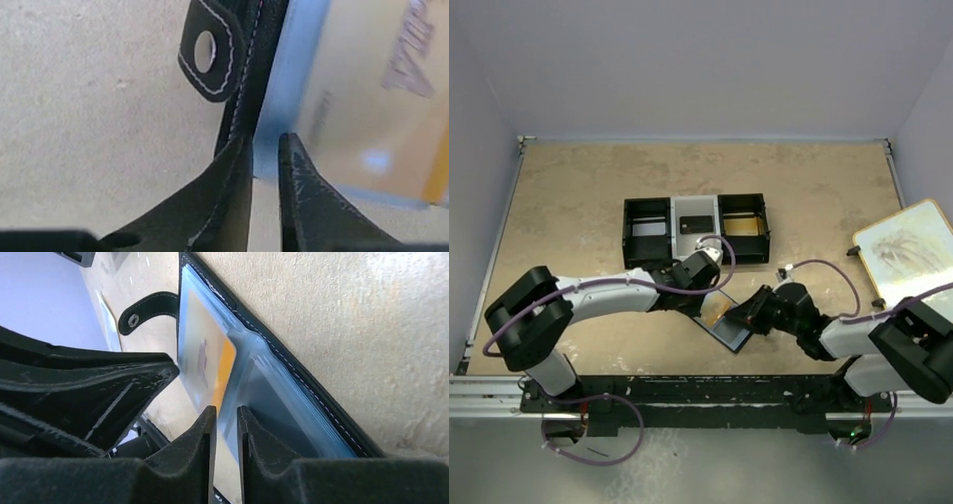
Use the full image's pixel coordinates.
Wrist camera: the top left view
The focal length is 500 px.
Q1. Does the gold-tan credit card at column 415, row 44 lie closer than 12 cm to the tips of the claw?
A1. Yes.

